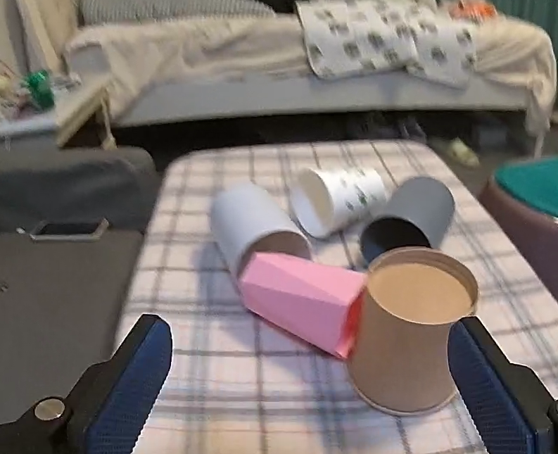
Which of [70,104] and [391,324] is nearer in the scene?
[391,324]

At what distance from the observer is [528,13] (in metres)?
2.794

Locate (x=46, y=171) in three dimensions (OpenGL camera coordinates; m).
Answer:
(-0.491, 0.111, -0.812)

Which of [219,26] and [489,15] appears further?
[489,15]

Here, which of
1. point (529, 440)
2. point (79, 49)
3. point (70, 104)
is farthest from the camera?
point (79, 49)

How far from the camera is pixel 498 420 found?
0.077 m

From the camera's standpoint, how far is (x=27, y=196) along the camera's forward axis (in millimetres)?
828

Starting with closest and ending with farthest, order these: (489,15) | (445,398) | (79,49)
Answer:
(445,398), (79,49), (489,15)

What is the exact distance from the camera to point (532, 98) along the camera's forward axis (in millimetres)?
1536

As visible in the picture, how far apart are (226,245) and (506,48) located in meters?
1.592

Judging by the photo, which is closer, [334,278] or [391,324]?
[391,324]

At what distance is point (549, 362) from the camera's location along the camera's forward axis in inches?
11.44

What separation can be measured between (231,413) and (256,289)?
98 mm

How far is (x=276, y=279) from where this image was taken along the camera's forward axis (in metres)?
0.326

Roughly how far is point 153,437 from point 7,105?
3.979ft

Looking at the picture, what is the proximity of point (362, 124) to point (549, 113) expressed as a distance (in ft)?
2.741

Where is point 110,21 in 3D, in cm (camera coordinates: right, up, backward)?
(-68.2, 79.9, -148.5)

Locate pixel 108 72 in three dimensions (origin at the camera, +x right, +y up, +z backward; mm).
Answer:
(-626, 547, -1413)

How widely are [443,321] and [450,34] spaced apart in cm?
152.8

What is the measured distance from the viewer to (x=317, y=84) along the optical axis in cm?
149.8

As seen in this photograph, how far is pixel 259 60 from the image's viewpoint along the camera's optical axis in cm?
146.3

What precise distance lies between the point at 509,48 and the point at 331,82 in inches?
29.53

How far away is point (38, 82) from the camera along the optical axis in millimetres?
954
